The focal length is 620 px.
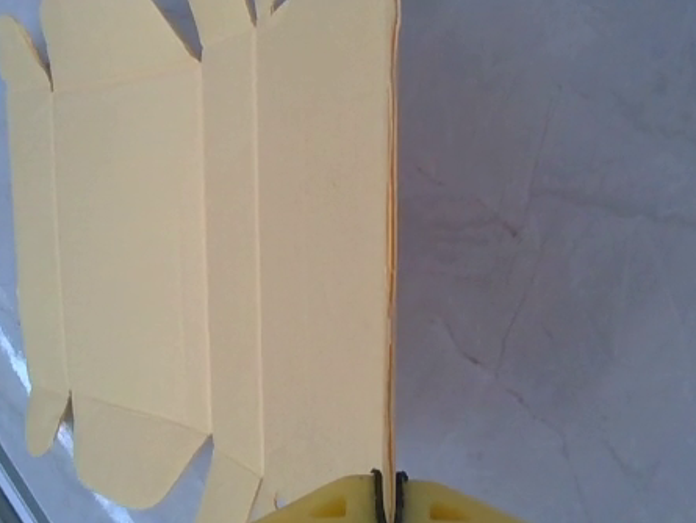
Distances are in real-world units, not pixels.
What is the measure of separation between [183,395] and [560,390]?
14.7 cm

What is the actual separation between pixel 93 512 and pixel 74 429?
0.198 ft

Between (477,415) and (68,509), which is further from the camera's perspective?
(68,509)

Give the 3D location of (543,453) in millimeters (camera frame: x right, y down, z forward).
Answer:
(79, 78, 242)

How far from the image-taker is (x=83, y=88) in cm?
27.1

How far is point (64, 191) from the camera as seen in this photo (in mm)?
281

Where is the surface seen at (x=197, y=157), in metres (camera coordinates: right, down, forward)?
(-0.054, -0.038, 0.229)

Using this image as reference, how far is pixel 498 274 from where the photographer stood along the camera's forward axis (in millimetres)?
244

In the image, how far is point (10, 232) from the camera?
1.057 feet

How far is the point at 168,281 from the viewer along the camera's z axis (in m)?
0.240

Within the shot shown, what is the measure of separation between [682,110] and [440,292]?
113mm

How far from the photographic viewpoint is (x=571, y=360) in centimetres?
23.7

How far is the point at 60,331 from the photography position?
292mm

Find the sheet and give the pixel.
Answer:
[204,220]

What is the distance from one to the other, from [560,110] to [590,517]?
0.530 feet

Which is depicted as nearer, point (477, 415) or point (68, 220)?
point (477, 415)

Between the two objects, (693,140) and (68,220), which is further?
(68,220)

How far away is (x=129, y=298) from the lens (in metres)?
0.258
